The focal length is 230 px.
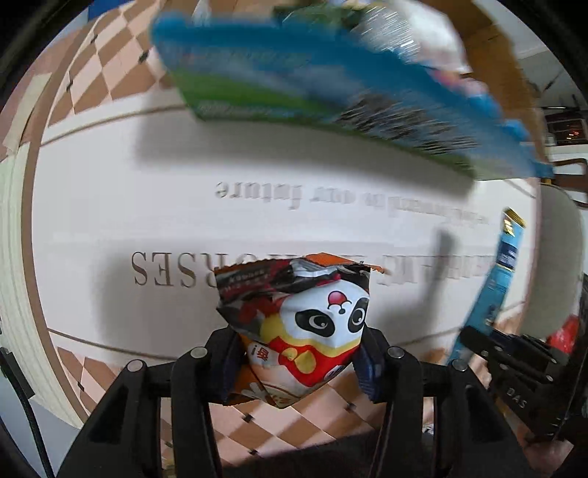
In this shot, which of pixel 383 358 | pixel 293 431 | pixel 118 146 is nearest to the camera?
pixel 383 358

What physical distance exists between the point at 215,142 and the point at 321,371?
16.8cm

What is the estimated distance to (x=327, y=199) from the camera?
17.6 cm

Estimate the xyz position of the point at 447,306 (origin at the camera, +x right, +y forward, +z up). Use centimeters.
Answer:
(17.5, 20.9, -6.4)

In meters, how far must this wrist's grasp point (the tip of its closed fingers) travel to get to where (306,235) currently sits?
0.065

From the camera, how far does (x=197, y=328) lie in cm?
16.7

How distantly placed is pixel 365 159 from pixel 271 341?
16.6cm

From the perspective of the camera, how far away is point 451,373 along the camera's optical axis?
0.056 meters

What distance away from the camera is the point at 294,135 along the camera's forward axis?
16.6cm

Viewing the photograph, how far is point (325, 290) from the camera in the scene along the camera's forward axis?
3.13 inches

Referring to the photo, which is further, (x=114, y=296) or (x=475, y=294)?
(x=475, y=294)

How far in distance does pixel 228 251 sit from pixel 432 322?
0.220m

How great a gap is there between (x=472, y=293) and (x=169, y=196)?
0.343 meters

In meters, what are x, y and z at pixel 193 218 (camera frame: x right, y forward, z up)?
(-0.076, 0.160, 0.024)

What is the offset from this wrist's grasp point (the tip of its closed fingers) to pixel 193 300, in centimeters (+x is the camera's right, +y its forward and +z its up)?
(-7.9, 3.5, -0.5)

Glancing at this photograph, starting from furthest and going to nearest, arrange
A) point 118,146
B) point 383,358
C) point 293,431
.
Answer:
point 293,431
point 118,146
point 383,358

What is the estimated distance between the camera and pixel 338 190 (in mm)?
176

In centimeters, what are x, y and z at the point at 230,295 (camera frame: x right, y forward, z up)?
(-2.5, 8.8, -1.8)

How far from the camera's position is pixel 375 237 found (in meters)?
0.186

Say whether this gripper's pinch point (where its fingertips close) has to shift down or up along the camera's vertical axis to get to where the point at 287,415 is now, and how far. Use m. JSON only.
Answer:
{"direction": "down", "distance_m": 0.132}

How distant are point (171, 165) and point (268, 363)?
158 millimetres

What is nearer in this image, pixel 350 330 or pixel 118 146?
pixel 350 330

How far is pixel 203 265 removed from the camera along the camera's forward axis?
164mm

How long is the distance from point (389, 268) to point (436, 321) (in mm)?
97

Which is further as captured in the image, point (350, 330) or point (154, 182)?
point (154, 182)

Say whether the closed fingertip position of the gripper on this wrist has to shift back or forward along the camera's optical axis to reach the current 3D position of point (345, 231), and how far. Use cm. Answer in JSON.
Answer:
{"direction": "forward", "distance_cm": 5.0}

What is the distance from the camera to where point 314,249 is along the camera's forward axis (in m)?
0.177
